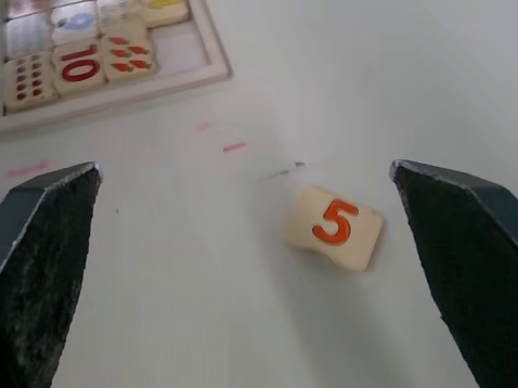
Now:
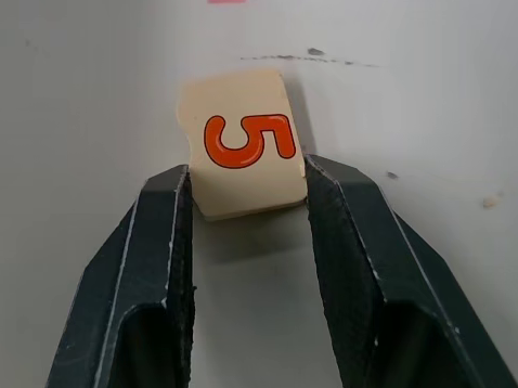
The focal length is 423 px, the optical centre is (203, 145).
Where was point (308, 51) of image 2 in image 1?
[295, 165]
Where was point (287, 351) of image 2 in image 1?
[363, 333]
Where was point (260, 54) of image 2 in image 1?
[269, 175]
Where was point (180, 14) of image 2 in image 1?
[210, 164]
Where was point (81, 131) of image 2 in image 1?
[184, 256]
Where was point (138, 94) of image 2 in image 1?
[208, 222]
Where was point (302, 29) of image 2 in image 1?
[286, 152]
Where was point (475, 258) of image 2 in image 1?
hidden
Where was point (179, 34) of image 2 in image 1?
[215, 176]
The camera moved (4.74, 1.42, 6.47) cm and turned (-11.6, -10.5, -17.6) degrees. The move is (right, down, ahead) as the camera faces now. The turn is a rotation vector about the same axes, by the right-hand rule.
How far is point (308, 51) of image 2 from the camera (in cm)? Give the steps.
Match in image 1: (295, 165)
Lens distortion: small
With the camera's turn undone = (295, 165) rotated by (11.6, 10.5, 17.6) degrees = (382, 120)
Disparity in x = 382 - 308 = 74 px
Pixels from centre = 382 - 203 = 179 px
Depth = (focal length · move right - pixels from centre · move ahead) / disparity = (423 · 4.74 - 179 · 6.47) / 74 = (2005.02 - 1158.13) / 74 = 846.89 / 74 = 11.4 cm
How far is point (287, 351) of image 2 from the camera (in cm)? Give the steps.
Match in image 1: (363, 333)
Lens distortion: small
With the camera's turn undone = (363, 333) rotated by (11.6, 10.5, 17.6) degrees = (387, 299)
Disparity in x = 387 - 287 = 100 px
Pixels from centre = 387 - 203 = 184 px
Depth = (focal length · move right - pixels from centre · move ahead) / disparity = (423 · 4.74 - 184 · 6.47) / 100 = (2005.02 - 1190.48) / 100 = 814.54 / 100 = 8.1 cm
